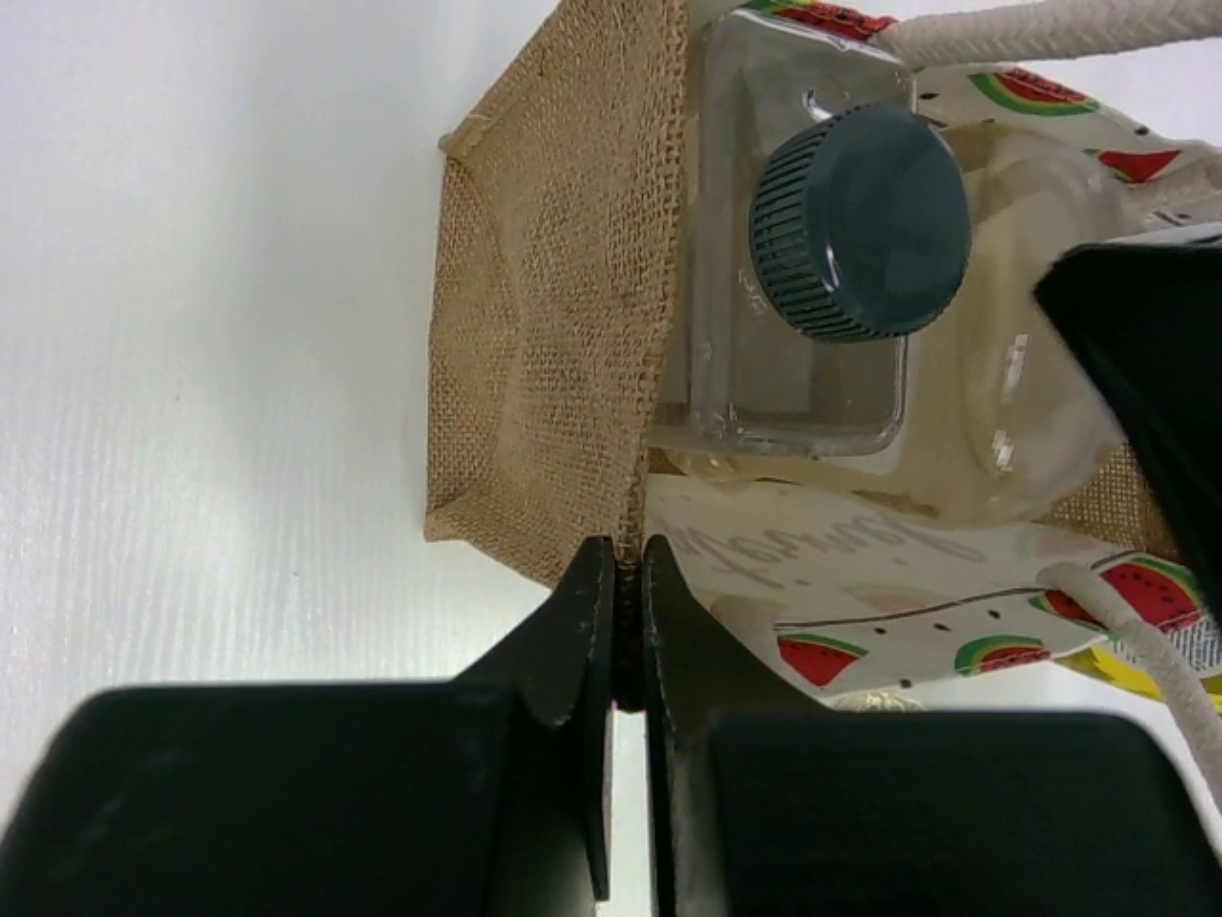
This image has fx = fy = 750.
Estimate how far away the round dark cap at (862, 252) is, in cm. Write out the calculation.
Actual span ~ 3.3 cm
Opposite edges: (840, 116), (877, 337)
Span in pixels = sqrt((877 - 840)**2 + (337 - 116)**2) = 224 px
Depth = focal length * actual span / span in pixels = 750 * 3.3 / 224 = 11.0 cm
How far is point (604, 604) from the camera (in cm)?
10.6
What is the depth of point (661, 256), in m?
0.122
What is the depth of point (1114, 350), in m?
0.119
